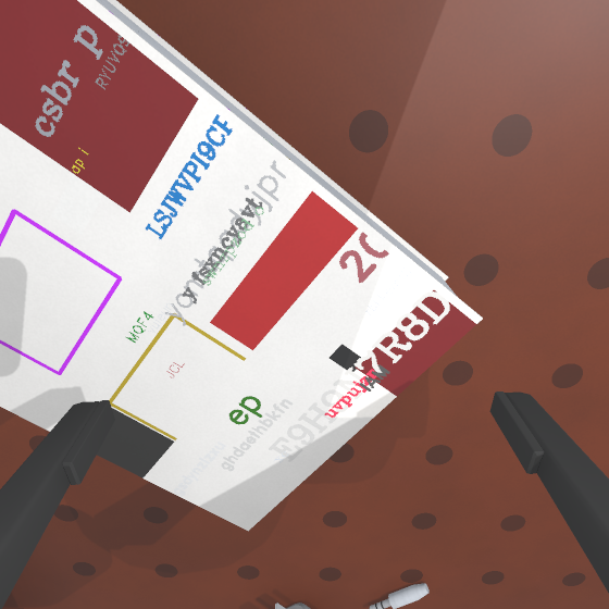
Q: how far do the fingers have to go forward to get to the book located at <189, 269>
In centimetres, please. Format: JSON
A: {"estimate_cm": 2.3}
Q: From the wrist camera view, is the plug located at <402, 597> on the gripper's left side? Format: JSON
A: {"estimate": false}
Q: Approach-axis distance from fingertips to the plug located at <402, 597>, please. In centimetres, please. Format: JSON
A: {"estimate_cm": 4.1}
